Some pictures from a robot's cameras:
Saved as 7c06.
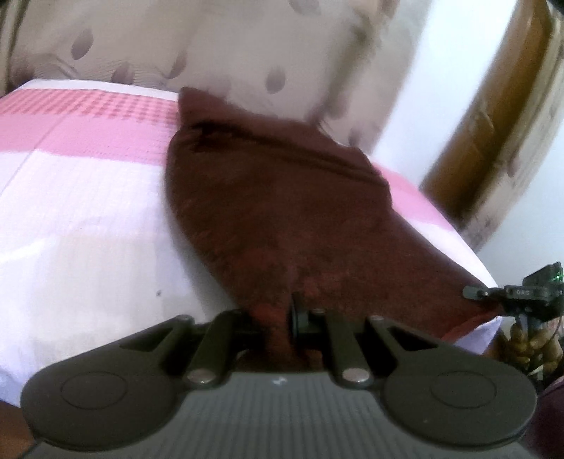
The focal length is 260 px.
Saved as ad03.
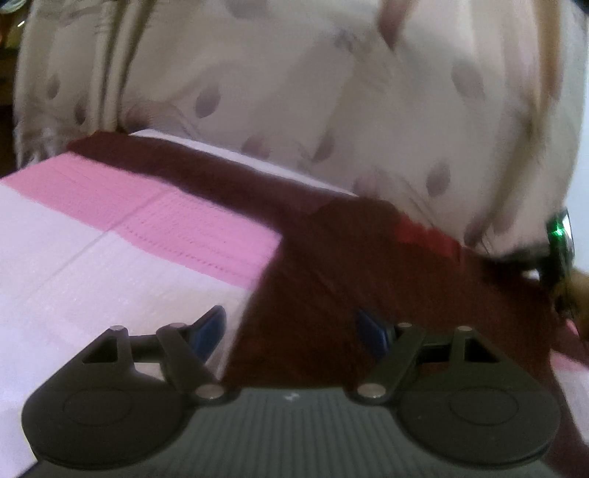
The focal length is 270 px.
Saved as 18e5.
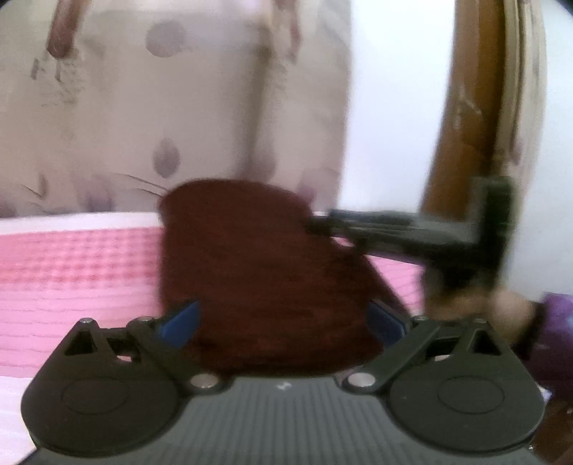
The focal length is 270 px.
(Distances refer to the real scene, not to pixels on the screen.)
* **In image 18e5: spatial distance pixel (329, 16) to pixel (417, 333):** 61.1 cm.
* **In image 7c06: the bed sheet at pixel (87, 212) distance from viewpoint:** 18.4 cm.
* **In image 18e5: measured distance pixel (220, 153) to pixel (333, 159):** 27.3 cm.
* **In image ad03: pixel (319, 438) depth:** 4.3 cm.
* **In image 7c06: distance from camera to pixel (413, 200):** 59.2 cm.
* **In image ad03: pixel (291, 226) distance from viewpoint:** 29.9 cm.
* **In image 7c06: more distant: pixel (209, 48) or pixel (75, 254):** Pixel (209, 48).
